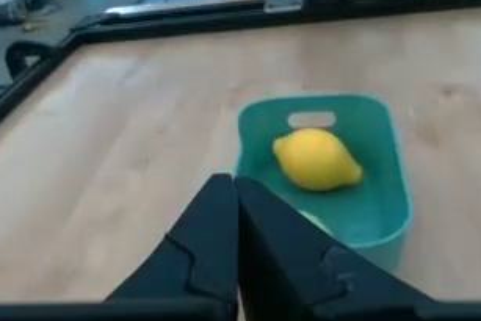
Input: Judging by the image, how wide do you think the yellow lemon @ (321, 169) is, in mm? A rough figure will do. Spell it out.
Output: forty-two millimetres
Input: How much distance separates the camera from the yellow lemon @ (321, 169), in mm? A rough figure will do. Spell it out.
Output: three hundred forty-three millimetres
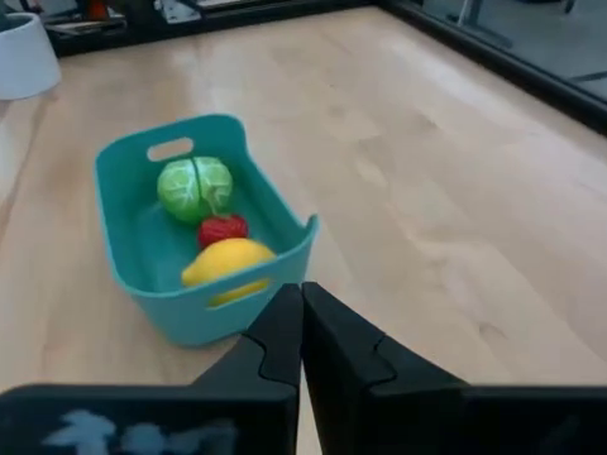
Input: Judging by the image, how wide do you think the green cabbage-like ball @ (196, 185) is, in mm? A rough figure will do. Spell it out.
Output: fifty-one millimetres
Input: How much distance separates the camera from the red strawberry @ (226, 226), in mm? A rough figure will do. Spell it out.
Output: two hundred fifty-five millimetres
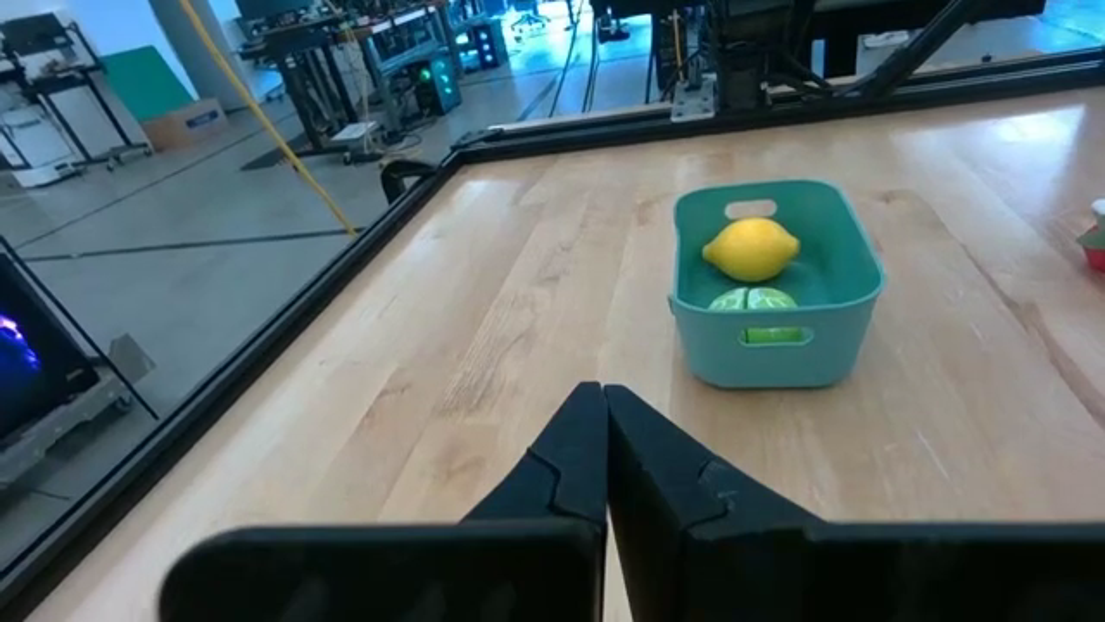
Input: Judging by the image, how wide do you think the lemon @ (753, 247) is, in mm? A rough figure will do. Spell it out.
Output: forty-five millimetres
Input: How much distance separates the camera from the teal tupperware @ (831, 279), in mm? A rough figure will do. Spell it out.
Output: three hundred forty-four millimetres
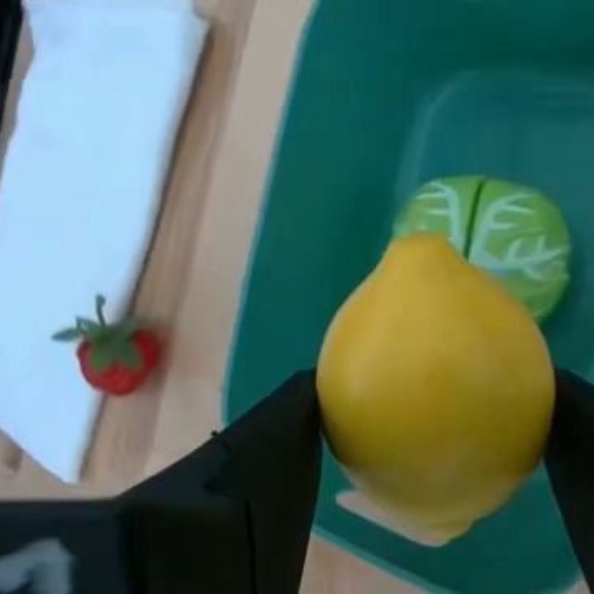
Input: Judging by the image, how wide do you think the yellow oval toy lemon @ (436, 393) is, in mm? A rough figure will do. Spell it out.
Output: forty-two millimetres
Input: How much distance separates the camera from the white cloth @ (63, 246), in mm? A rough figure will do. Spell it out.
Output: two hundred seventy-five millimetres
